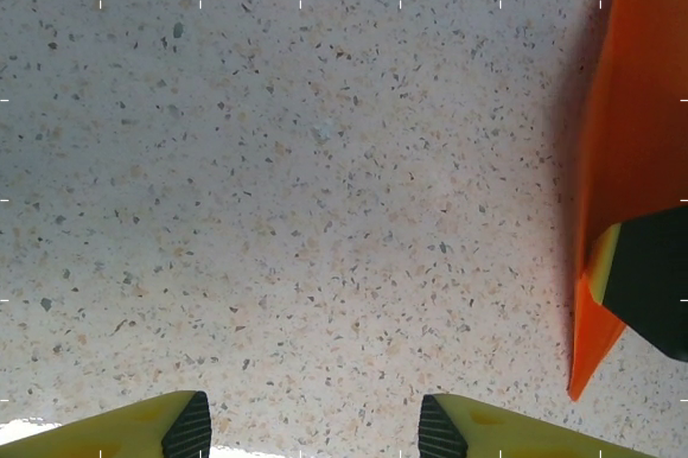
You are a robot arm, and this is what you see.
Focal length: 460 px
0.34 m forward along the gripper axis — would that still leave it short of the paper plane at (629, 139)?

No

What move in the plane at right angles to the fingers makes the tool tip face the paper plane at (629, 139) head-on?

Right: 0.154 m; up: 0.017 m

